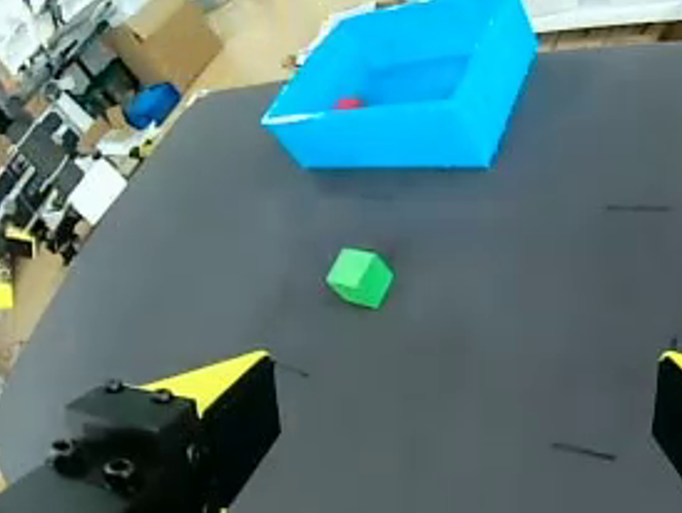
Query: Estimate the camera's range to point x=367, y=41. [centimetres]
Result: Point x=367, y=41 sits about 54.9 cm away.
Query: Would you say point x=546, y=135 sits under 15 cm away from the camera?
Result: No.
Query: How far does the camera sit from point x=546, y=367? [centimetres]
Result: 28.2 cm or so.
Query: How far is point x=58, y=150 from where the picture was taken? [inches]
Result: That's 110.1 in.
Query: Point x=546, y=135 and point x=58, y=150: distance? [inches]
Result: About 122.1 in apart.
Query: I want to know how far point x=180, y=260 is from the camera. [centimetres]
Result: The camera is 58.2 cm from point x=180, y=260.
